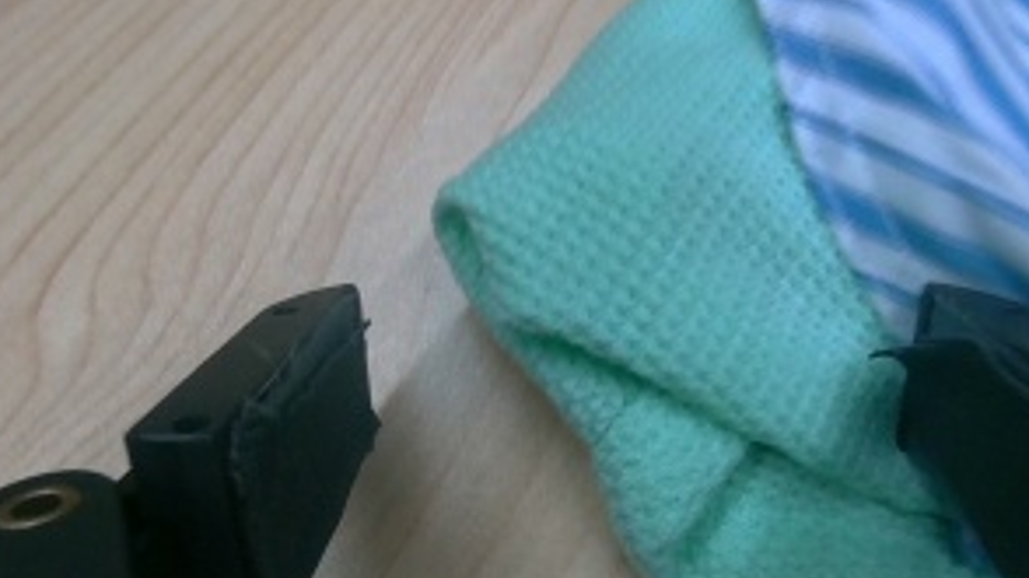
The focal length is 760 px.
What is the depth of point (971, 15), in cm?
10.6
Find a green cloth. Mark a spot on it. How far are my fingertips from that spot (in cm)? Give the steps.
Where the fingertips would meet: pixel (652, 357), depth ≈ 11.2 cm
Green cloth: pixel (652, 274), depth ≈ 9.1 cm
Ahead = object depth - fingertip depth = 9.1 - 11.2 = -2.1 cm
Right of the fingertips ≈ -0.2 cm
Down from the fingertips ≈ -1.0 cm
Distance = √(ahead² + right² + down²) = √((-2.1)² + (-0.2)² + (-1.0)²) = 2.3 cm
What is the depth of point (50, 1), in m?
0.13
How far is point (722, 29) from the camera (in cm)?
10.3
